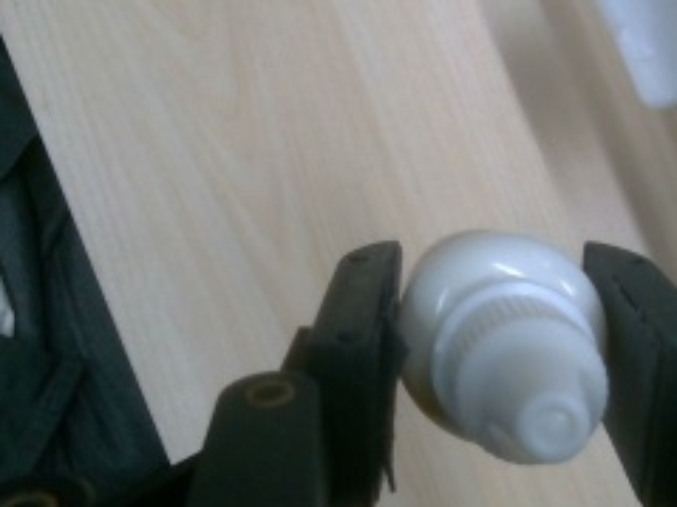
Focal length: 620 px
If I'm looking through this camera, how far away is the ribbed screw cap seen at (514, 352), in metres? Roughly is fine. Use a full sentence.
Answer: From the lens, the ribbed screw cap seen at (514, 352) is about 0.07 m away.
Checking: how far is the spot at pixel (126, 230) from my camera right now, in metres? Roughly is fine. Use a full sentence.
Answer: Measured from the camera, the spot at pixel (126, 230) is 0.22 m away.
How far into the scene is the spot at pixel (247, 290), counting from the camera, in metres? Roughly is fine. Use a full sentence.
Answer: The estimated depth of the spot at pixel (247, 290) from the camera is 0.22 m.
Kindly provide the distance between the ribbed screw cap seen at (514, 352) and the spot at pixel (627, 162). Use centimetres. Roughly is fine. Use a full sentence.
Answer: The ribbed screw cap seen at (514, 352) and the spot at pixel (627, 162) sit about 16 cm from each other.
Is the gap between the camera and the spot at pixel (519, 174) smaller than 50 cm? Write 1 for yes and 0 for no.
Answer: 1
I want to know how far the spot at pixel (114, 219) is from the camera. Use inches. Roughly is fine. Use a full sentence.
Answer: The z-distance from the camera to the spot at pixel (114, 219) is 9 in.
